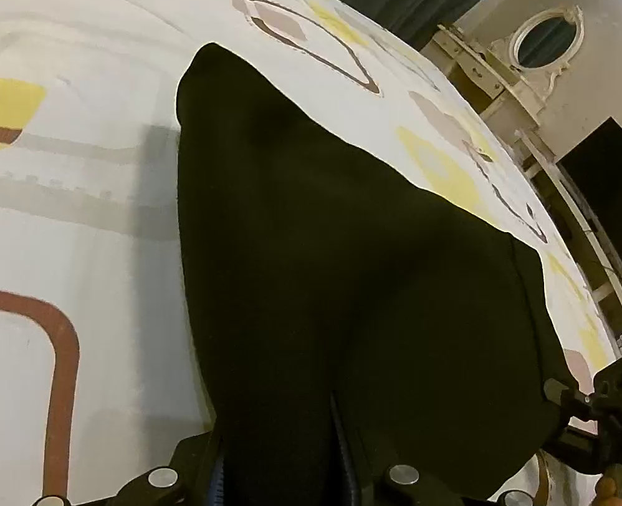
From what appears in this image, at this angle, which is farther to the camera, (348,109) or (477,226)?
(348,109)

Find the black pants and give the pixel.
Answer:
[328,277]

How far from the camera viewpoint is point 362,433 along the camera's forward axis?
0.092 meters

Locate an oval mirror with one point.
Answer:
[541, 40]

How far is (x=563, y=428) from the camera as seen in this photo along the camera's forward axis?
0.215 meters

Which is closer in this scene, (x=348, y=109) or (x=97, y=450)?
(x=97, y=450)

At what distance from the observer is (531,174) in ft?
6.488

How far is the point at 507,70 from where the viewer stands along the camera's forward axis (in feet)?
7.820

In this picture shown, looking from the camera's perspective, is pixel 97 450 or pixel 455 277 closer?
pixel 97 450

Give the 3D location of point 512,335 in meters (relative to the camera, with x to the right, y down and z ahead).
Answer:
(0.135, 0.050, 0.226)

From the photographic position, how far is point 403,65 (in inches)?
38.20

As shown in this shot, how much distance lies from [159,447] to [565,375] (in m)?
0.293

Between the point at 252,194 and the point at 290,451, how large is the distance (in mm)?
90

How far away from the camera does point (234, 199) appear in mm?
134

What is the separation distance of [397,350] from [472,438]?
63 millimetres

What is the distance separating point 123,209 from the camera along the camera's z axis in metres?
0.165

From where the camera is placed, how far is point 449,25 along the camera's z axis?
8.800 feet

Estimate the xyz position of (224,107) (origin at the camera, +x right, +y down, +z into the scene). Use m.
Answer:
(-0.040, -0.071, 0.171)

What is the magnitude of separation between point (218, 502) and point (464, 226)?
0.229 m
